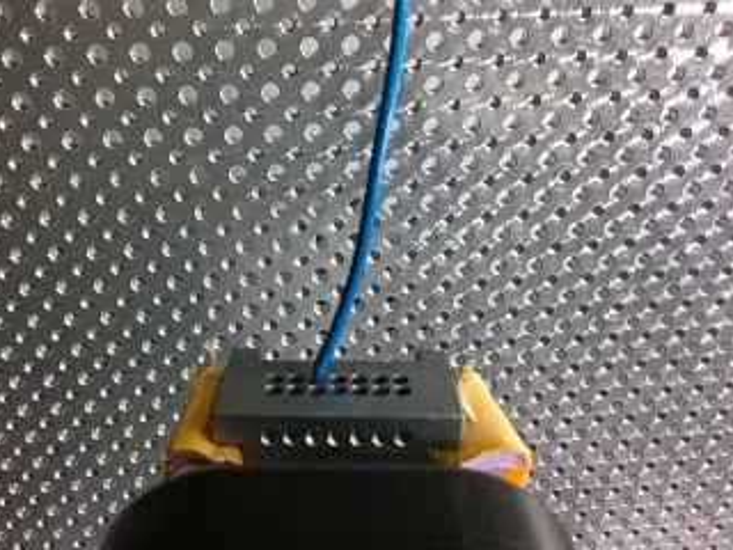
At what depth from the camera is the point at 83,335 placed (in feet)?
1.263

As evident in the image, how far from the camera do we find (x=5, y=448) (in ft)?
1.357

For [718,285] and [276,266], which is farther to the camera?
[718,285]

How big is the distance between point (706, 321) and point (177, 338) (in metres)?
0.309

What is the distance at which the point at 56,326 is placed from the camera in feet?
1.250

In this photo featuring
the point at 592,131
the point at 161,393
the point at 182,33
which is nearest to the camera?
the point at 182,33

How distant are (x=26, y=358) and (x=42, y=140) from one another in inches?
5.12

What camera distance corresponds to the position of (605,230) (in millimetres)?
387

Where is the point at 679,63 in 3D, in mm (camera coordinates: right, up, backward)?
(153, 104, -351)

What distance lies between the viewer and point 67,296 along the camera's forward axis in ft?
1.227

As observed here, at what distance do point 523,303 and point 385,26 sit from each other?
0.564 ft

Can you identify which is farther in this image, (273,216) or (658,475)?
(658,475)

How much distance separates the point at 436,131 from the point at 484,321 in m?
0.117

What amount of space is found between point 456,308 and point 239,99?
0.167 metres

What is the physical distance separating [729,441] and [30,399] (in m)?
0.440

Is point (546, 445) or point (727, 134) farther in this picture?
point (546, 445)

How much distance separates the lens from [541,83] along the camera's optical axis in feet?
1.146

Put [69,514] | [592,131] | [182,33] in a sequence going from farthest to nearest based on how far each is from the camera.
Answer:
[69,514], [592,131], [182,33]

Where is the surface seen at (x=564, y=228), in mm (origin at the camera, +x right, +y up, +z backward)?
(107, 25, -383)

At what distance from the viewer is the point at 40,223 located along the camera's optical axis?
355mm

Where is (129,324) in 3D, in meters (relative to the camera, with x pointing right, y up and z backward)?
(-0.135, -0.028, -0.385)

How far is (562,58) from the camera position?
1.131ft

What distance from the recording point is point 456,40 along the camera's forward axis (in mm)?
337
